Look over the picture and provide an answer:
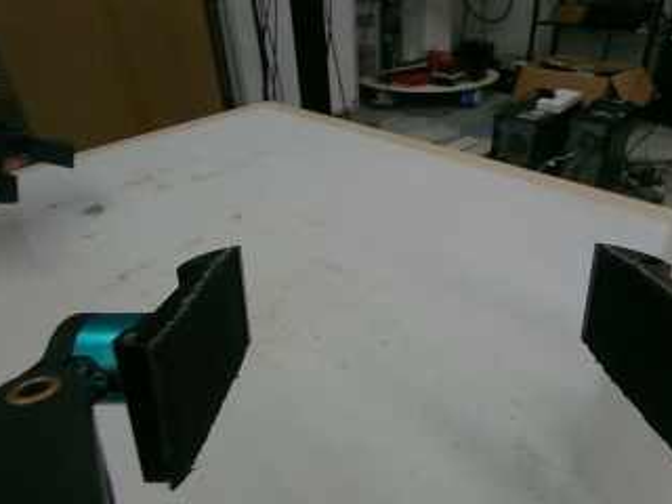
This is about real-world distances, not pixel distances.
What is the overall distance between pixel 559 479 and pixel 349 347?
0.136 m

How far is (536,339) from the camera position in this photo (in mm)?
282

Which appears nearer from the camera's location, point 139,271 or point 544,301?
point 544,301

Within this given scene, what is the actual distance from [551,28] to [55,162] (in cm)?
337.3

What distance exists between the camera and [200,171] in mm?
553

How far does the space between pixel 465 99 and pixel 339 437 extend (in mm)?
2951

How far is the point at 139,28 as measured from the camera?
174.5 cm

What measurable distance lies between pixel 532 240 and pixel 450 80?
2735 millimetres

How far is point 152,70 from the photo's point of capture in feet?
6.002

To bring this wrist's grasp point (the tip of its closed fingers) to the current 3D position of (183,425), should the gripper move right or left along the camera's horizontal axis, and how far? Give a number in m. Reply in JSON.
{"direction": "left", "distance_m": 0.041}

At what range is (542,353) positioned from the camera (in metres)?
0.272

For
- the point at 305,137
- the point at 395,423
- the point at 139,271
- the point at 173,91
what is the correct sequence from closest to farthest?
1. the point at 395,423
2. the point at 139,271
3. the point at 305,137
4. the point at 173,91

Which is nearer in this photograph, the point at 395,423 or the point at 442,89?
the point at 395,423

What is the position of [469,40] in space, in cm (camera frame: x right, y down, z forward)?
(98.7, -156.1, 329.8)

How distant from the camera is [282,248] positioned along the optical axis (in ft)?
1.298

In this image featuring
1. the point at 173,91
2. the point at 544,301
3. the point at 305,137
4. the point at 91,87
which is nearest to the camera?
the point at 544,301

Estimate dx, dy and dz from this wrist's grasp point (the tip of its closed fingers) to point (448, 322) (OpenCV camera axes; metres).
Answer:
(0.059, 0.041, 0.192)

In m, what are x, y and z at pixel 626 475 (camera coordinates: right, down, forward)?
(0.125, 0.096, 0.187)

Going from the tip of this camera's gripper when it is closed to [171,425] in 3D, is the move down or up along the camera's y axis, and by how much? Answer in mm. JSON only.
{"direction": "down", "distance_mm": 20}

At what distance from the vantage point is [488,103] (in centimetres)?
292.3

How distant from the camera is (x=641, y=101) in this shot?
89.58 inches

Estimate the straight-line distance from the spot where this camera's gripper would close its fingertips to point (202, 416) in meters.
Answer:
0.055

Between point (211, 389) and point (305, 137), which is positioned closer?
point (211, 389)

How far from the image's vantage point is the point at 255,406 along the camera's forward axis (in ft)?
0.852

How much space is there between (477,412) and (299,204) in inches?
11.15

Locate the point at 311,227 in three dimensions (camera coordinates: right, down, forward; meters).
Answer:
(-0.021, -0.022, 0.422)

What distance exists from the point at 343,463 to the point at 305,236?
0.727ft
